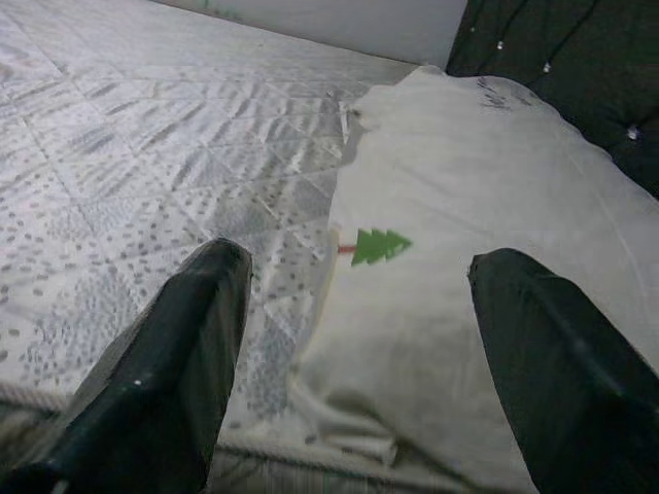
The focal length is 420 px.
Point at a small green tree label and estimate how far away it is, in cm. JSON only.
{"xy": [380, 246], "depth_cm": 32.1}
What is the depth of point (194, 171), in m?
0.569
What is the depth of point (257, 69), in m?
1.020
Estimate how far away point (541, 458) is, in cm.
7.4
